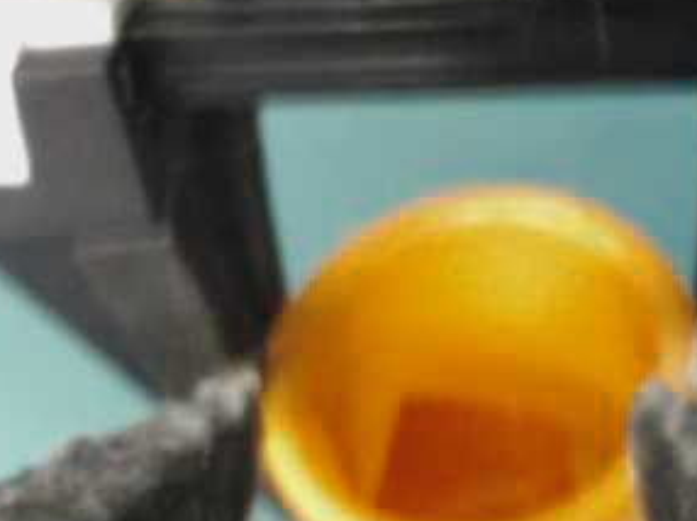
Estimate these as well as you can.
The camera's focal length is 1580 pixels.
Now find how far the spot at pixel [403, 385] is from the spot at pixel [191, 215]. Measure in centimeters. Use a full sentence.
The real-world distance between the spot at pixel [191, 215] and the spot at pixel [403, 385] is approximately 6.0 cm.

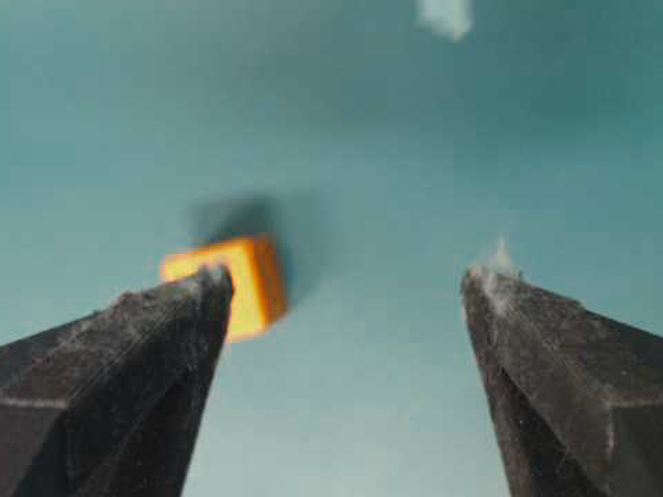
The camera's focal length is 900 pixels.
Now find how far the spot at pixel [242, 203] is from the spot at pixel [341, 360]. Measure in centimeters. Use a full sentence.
The real-world distance between the spot at pixel [341, 360] and the spot at pixel [242, 203] is approximately 5.5 cm.

